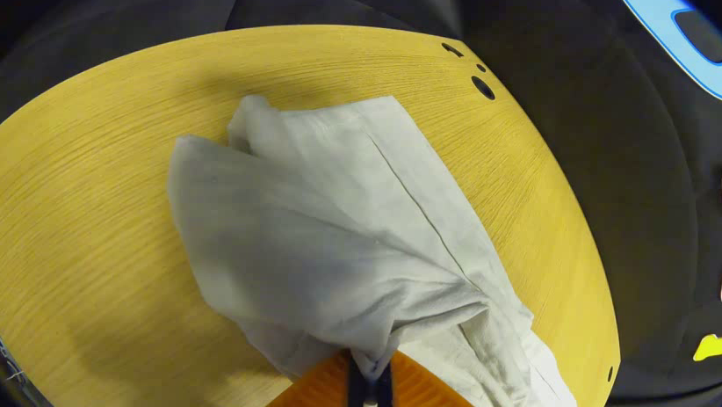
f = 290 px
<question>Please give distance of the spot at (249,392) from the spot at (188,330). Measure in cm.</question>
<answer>4.6</answer>
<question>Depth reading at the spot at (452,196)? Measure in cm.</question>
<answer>21.0</answer>
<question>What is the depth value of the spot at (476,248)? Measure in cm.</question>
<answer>19.8</answer>
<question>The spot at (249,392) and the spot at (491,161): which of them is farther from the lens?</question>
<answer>spot at (491,161)</answer>
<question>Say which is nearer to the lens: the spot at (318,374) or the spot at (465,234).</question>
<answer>spot at (318,374)</answer>
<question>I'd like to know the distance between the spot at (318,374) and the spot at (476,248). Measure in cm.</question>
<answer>15.4</answer>
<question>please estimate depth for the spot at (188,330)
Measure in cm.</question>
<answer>10.1</answer>
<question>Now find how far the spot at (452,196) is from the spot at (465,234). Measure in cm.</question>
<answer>3.5</answer>
